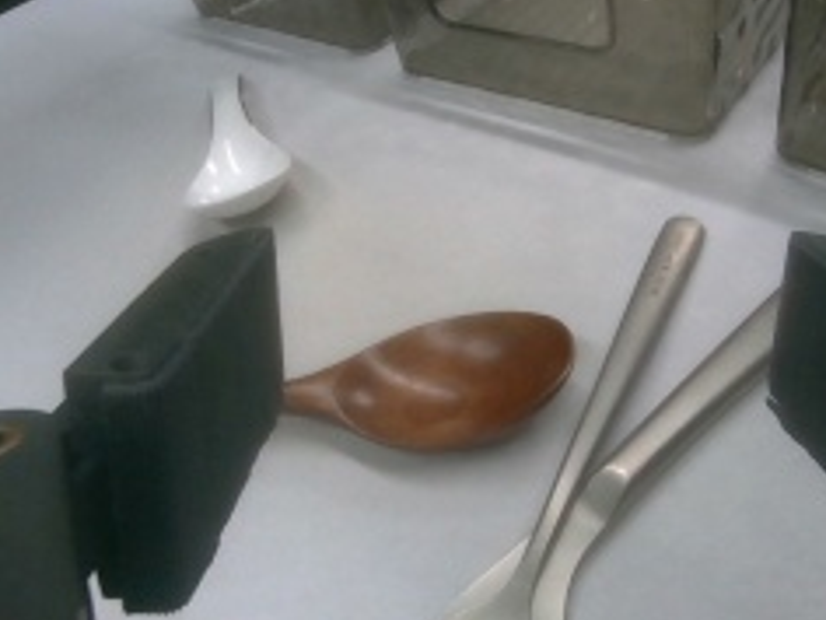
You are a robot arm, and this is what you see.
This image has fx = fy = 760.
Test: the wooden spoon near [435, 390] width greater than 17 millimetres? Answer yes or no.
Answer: Yes.
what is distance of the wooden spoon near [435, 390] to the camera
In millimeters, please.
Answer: Around 195 millimetres.
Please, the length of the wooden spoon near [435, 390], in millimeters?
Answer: Around 77 millimetres.
